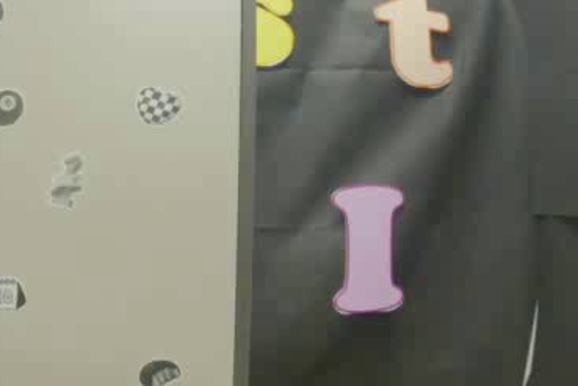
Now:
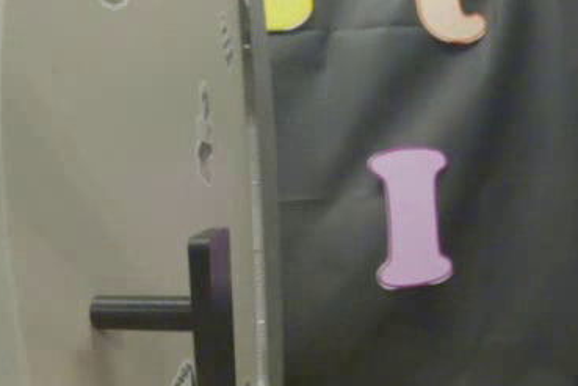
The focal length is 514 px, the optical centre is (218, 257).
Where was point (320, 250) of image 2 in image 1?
[282, 275]
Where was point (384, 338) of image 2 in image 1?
[338, 359]
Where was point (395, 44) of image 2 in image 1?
[366, 86]
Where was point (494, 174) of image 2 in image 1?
[448, 213]
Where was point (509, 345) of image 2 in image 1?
[452, 368]
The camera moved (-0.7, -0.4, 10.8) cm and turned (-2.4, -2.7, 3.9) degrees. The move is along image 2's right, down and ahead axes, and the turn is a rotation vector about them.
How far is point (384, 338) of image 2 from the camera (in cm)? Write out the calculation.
In image 1: (338, 359)
Lens distortion: too large to triangulate
Depth by eye ~ 90.8 cm
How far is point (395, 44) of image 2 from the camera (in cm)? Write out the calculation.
In image 1: (366, 86)
Lens distortion: too large to triangulate
Depth by eye ~ 84.0 cm
